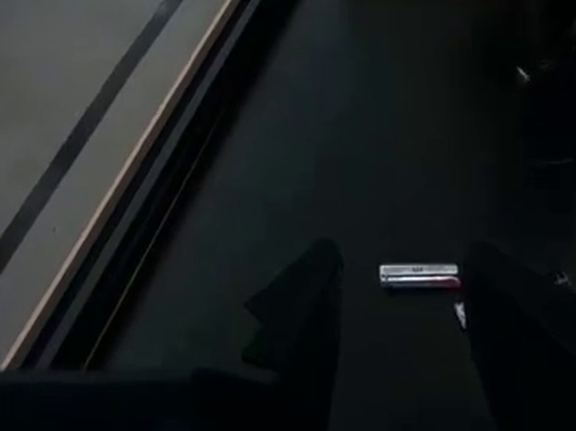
For the TCP to aim directly at the silvery battery, the required in-plane correction is 0.011 meters to the right and 0.054 meters down.
Ignoring sideways offset, the silvery battery is ahead of the fingertips along the approach axis by 0.085 meters.
